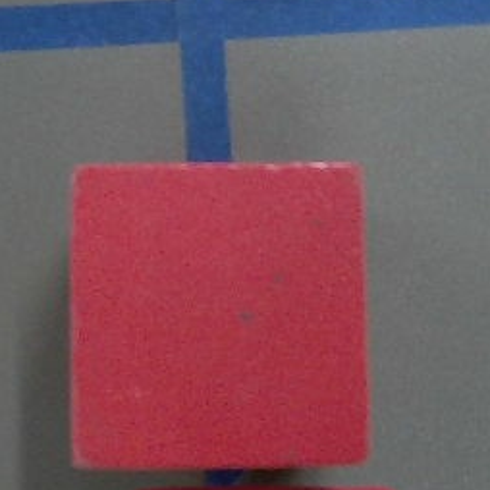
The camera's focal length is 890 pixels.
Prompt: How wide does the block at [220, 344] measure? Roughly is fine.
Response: 49 millimeters.

